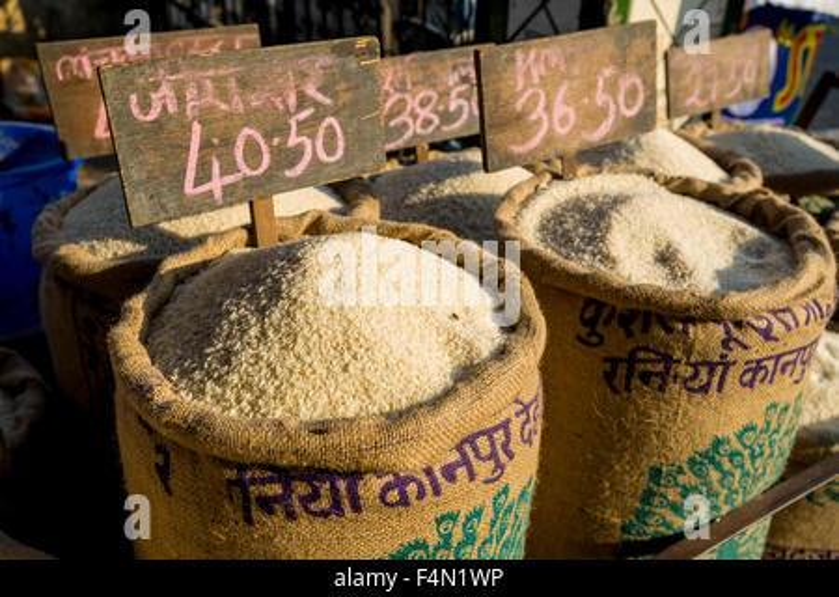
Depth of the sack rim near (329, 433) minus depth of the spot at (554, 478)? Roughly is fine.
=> -0.51 m.
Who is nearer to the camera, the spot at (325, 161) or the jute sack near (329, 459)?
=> The jute sack near (329, 459).
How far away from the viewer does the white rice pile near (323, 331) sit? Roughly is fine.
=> 1.12 m.
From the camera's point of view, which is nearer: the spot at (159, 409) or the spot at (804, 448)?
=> The spot at (159, 409).
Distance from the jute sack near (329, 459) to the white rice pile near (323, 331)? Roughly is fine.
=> 0.17 m.
